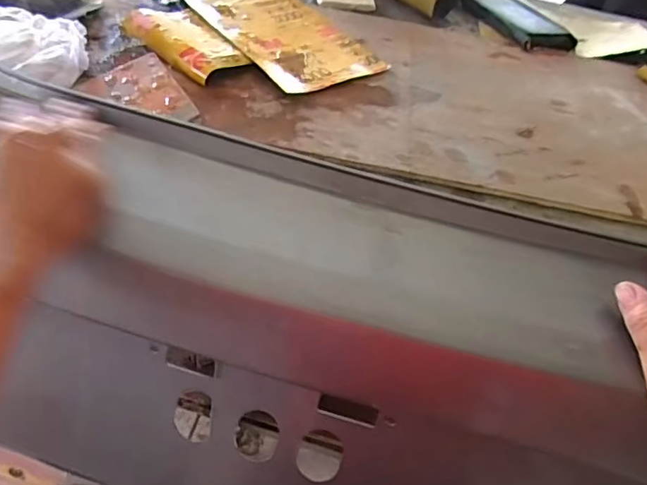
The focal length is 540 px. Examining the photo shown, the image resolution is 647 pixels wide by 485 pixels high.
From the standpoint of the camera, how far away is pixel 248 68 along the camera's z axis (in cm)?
53.4

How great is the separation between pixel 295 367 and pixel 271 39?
37.3cm

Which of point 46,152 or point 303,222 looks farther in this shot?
point 303,222

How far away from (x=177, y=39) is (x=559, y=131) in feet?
1.281

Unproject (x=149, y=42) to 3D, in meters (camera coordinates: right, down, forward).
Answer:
(-0.180, -0.207, 0.541)

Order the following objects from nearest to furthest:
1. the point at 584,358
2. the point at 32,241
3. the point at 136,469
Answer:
1. the point at 32,241
2. the point at 584,358
3. the point at 136,469

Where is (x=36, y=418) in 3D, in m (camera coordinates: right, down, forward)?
(-0.305, 0.186, 0.560)

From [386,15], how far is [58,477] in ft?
2.131

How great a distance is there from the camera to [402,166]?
18.86 inches

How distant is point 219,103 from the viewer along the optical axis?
19.69 inches

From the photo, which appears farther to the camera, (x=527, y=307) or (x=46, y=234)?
(x=527, y=307)

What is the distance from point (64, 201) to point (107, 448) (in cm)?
36.8

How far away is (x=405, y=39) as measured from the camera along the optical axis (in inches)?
25.21

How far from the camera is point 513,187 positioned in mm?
484

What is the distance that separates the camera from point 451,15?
0.725 m

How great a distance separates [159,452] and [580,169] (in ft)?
1.755

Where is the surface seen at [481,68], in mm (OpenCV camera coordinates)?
(174, -194, 614)

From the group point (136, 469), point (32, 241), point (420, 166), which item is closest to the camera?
point (32, 241)

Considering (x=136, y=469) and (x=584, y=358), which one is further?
(x=136, y=469)

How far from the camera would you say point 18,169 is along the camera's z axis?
0.336 meters

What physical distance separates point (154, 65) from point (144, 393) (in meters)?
0.371

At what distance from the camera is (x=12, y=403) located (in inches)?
21.49

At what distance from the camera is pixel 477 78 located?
60.0 cm
